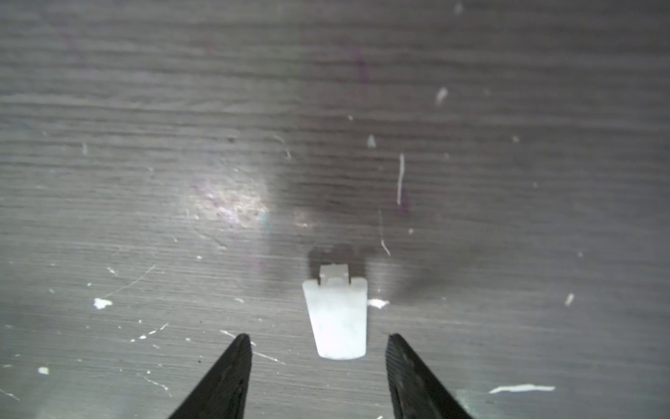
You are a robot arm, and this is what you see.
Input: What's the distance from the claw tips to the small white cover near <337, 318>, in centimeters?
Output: About 1.6 cm
